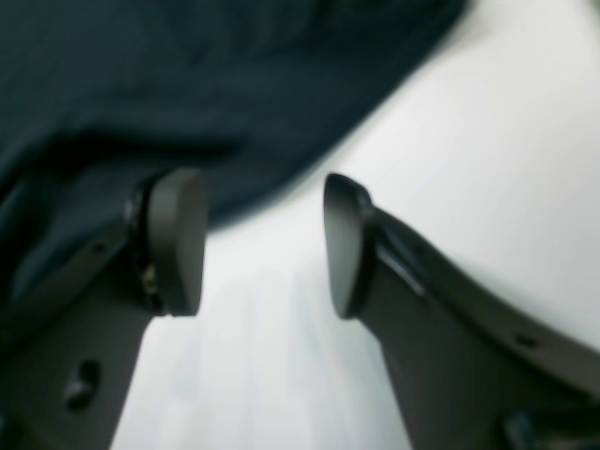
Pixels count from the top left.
Tell me whether pixel column 475, row 167 is closer to the camera than pixel column 369, row 428.
No

Pixel column 395, row 199 — depth? Give it in cm.
16.4 centimeters

Is pixel column 267, row 190 less than 10 centimeters out from the lens?
No

What is the distance between pixel column 475, row 167 and pixel column 267, row 190, measured point to point? Give it in cm.
9.7 centimeters

distance camera pixel column 219, row 167
Give it in cm.
15.8 centimeters

distance pixel column 219, row 167 and pixel column 395, row 199
Give it in cm.
8.3 centimeters

How far does the camera sit from pixel column 572, row 234? Give it in cm.
16.3 centimeters

